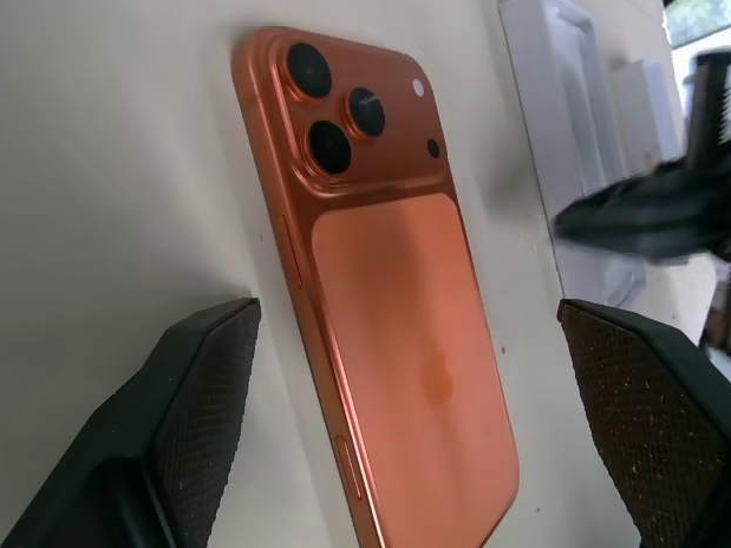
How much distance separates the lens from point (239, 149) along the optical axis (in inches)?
4.30

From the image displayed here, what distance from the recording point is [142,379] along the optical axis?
0.065 meters

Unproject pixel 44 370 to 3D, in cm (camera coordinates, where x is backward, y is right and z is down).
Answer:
(-7.5, -5.2, 1.6)

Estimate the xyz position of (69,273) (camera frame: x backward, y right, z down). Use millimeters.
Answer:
(-80, -51, 0)

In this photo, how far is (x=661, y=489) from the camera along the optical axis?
0.216 feet

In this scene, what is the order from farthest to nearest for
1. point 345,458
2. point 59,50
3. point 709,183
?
point 709,183 → point 345,458 → point 59,50

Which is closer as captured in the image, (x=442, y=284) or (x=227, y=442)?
(x=227, y=442)

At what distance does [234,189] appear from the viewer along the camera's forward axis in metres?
0.107

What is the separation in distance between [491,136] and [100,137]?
0.558 feet

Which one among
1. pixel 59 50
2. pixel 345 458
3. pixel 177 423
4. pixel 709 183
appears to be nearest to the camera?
pixel 177 423

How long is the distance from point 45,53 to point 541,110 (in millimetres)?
222

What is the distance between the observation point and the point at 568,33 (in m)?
0.286

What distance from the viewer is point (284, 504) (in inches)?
4.06

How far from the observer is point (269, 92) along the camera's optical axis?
105 mm

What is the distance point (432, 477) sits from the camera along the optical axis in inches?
5.03

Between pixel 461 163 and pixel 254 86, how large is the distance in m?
0.104

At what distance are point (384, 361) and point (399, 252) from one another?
31 millimetres

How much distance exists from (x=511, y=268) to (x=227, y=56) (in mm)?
147

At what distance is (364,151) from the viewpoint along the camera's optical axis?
124 mm

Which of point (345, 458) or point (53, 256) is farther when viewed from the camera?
point (345, 458)

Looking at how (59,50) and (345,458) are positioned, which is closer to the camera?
(59,50)

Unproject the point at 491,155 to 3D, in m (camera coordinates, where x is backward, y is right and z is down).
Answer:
(-0.209, 0.057, -0.053)

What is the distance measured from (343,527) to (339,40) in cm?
12.5
